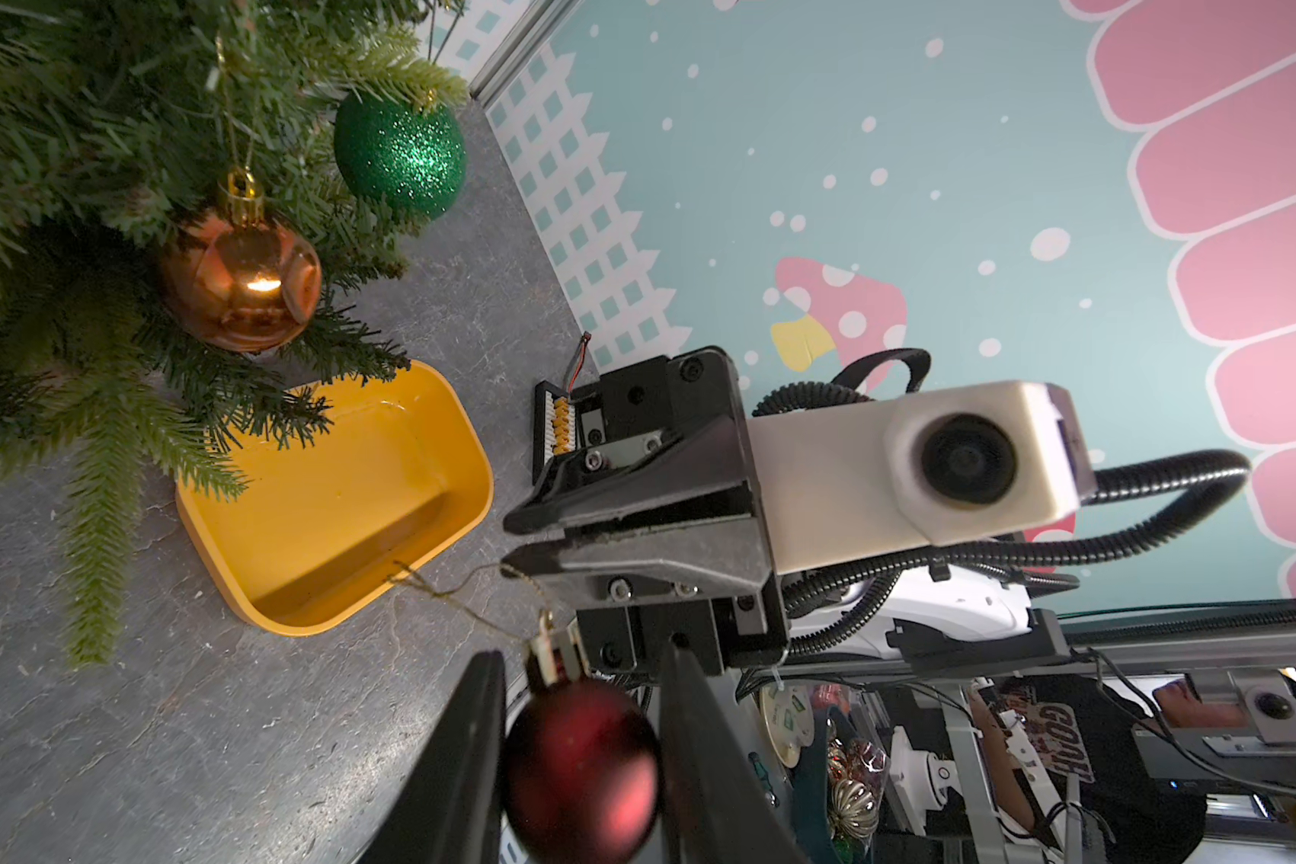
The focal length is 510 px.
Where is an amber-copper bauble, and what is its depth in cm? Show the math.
Position in the image: (242, 271)
Endpoints: (183, 326), (292, 231)
Size in the image = √((292 − 183)² + (326 − 231)²) = 145 px
Real size ≈ 4.4 cm
Depth = focal length × real size / size in the image = 510 × 4.4 / 145 = 15.5 cm
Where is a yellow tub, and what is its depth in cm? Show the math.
Position in the image: (359, 503)
Endpoints: (214, 580), (461, 407)
Size in the image = √((461 − 214)² + (580 − 407)²) = 302 px
Real size ≈ 25.8 cm
Depth = focal length × real size / size in the image = 510 × 25.8 / 302 = 43.6 cm
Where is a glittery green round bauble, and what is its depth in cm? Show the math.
Position in the image: (399, 147)
Endpoints: (334, 151), (465, 164)
Size in the image = √((465 − 334)² + (164 − 151)²) = 132 px
Real size ≈ 5.3 cm
Depth = focal length × real size / size in the image = 510 × 5.3 / 132 = 20.5 cm
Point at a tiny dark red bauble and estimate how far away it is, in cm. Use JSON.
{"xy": [582, 756], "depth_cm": 7.9}
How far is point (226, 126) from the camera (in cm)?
14.5
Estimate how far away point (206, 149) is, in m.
0.151
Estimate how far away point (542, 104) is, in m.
0.833
